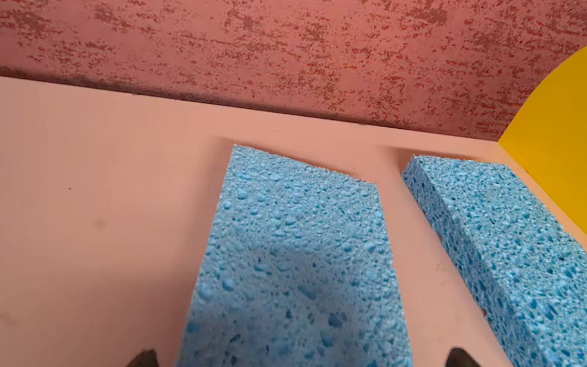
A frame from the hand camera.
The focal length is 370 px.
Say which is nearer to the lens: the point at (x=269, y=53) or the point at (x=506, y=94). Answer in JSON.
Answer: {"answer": "point at (x=269, y=53)"}
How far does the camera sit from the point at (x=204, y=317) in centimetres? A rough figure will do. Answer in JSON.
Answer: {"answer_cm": 11}
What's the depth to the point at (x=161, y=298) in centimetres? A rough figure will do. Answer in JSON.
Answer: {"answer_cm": 13}
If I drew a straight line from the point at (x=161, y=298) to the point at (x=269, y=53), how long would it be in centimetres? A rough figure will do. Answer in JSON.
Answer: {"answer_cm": 26}
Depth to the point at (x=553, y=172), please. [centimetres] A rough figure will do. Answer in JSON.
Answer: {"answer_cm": 26}
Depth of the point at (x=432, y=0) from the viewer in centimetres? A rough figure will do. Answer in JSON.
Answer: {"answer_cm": 34}
